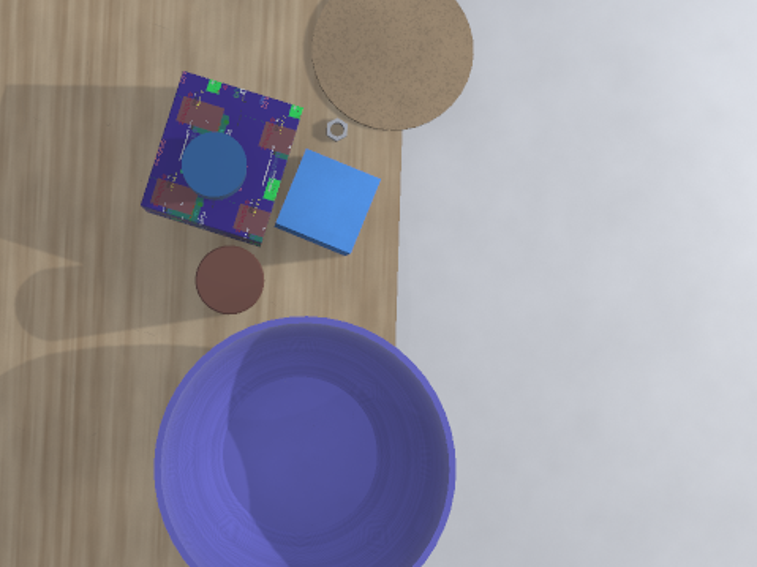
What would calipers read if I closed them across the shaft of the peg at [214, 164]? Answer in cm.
3.8
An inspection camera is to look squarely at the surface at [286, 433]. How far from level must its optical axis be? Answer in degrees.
90
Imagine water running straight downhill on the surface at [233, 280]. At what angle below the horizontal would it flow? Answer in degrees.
0
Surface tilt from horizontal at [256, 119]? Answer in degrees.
0
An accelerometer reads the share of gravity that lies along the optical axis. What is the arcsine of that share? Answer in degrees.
85
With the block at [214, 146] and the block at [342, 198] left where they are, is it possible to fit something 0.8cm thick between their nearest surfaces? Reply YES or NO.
NO
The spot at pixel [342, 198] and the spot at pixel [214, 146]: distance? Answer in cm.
9.5
